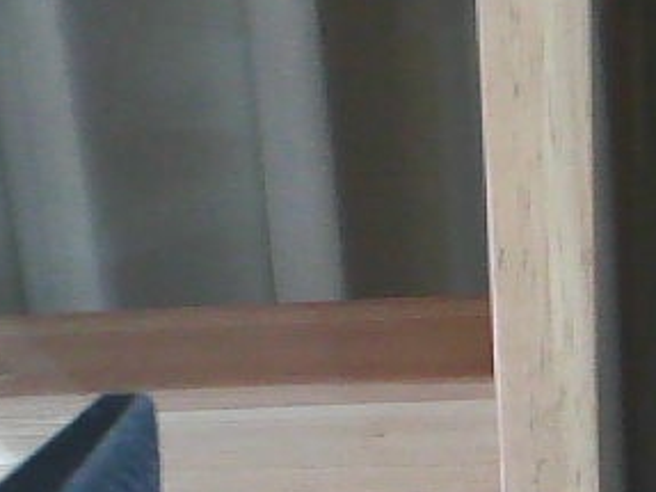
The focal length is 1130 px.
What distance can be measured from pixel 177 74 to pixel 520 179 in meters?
0.438

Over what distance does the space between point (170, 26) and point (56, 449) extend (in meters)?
0.477

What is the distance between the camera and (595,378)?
158mm

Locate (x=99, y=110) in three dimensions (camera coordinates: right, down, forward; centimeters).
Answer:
(-11.4, -6.8, 58.2)

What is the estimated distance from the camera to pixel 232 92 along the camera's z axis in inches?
22.38

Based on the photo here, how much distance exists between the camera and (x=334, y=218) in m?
0.576

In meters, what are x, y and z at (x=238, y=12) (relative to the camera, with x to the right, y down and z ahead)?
(-0.043, -0.114, 0.555)

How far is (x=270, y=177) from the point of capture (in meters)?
0.574

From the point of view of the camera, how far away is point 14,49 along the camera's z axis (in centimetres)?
57.6

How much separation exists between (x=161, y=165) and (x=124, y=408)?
479 mm

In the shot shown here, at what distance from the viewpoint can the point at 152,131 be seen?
58.0 cm

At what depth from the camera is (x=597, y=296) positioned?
6.09 inches

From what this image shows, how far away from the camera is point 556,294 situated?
154 mm

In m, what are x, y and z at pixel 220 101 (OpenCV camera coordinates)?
(-0.053, -0.072, 0.571)

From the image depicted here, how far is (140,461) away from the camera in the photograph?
0.113 meters
